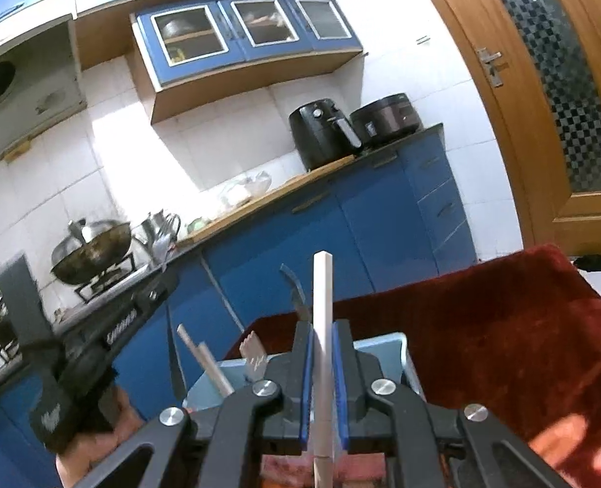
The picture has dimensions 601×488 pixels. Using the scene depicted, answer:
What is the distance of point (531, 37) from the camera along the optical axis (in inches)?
28.51

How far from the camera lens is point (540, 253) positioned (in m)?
0.335

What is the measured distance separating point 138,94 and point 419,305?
4.459 ft

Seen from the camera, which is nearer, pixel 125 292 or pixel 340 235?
pixel 125 292

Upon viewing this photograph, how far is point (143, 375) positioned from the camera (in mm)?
645

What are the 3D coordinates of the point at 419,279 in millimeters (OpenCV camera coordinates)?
(494, 146, 1190)

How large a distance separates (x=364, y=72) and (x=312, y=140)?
2.138ft

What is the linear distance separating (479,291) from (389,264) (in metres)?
0.750

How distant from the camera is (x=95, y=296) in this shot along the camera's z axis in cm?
79.0

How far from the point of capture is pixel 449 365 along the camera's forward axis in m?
0.269

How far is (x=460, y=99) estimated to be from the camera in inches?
45.01

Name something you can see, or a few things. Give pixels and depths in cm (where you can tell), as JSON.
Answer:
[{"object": "cooker", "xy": [386, 117], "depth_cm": 125.6}, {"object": "air fryer", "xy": [319, 132], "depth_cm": 118.5}, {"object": "knife", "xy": [174, 369]}, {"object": "blue kitchen counter", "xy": [299, 186], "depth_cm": 87.1}, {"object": "wok", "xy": [92, 251], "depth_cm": 69.7}, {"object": "dark curved utensil", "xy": [295, 293]}]

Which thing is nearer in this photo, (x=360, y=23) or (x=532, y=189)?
(x=532, y=189)

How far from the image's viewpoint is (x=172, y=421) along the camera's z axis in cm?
6.2

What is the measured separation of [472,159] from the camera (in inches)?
49.44

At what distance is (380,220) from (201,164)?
2.577ft

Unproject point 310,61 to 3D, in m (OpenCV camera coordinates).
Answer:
(0.034, -0.882, 1.270)

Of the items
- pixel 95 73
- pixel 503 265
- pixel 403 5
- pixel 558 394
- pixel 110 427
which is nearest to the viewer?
pixel 110 427
